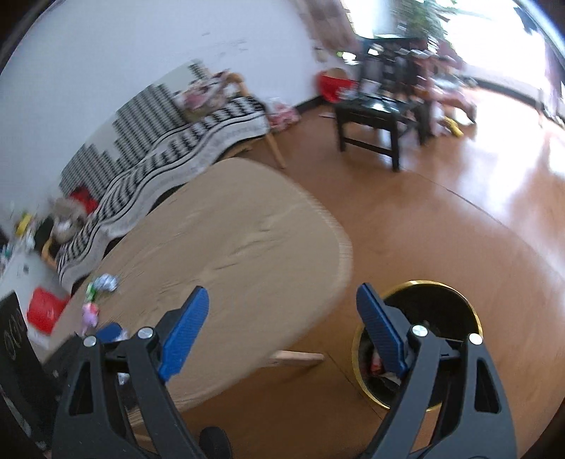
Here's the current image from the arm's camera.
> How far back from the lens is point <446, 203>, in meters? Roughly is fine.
0.70
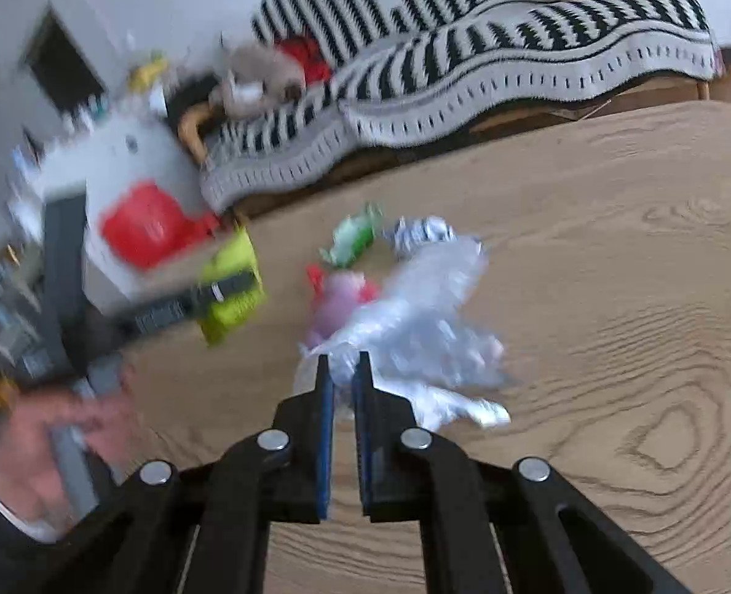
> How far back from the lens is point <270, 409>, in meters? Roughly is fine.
0.32
